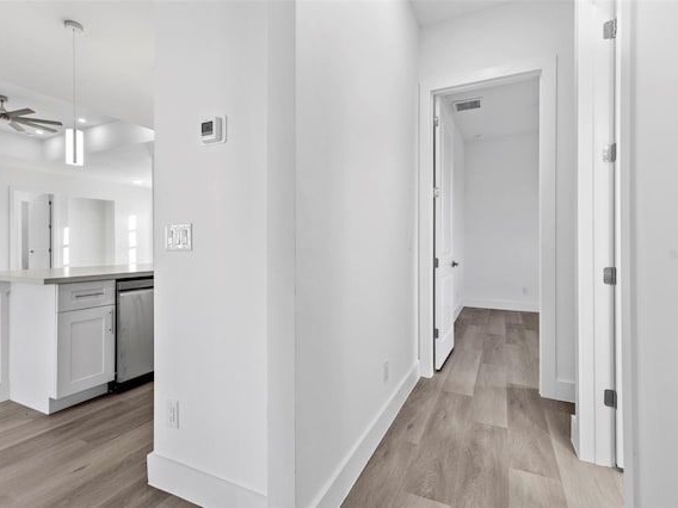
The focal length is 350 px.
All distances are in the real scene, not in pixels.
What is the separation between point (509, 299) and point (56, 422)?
19.3 feet

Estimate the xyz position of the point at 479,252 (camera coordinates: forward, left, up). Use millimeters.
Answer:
(6120, -2409, 29)

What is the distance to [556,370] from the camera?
2576 millimetres

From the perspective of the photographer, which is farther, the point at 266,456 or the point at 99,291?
the point at 99,291

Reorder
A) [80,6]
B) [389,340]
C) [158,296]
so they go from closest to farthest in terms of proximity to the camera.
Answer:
[158,296], [389,340], [80,6]

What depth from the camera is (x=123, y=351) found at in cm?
264

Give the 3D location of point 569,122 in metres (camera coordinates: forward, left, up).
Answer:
(2.53, -1.63, 0.93)

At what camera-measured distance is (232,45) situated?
141cm

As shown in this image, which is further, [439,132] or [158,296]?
[439,132]

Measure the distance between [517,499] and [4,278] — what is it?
10.8 feet

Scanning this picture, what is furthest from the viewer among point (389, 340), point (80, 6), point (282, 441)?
point (80, 6)

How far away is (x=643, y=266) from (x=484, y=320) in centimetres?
490

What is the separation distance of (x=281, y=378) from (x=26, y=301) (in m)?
2.30

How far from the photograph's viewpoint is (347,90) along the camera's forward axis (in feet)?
5.41

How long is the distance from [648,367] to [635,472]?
21 centimetres

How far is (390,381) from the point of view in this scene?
7.27 feet

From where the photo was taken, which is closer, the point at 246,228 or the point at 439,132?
the point at 246,228

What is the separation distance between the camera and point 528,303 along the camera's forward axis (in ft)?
18.6

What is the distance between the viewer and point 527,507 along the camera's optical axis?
4.85ft

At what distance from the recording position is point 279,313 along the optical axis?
1.21 metres

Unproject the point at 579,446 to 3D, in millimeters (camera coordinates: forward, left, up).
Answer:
(1802, -1210, -972)

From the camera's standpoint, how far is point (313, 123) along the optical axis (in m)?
1.33

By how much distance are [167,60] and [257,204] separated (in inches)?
33.5
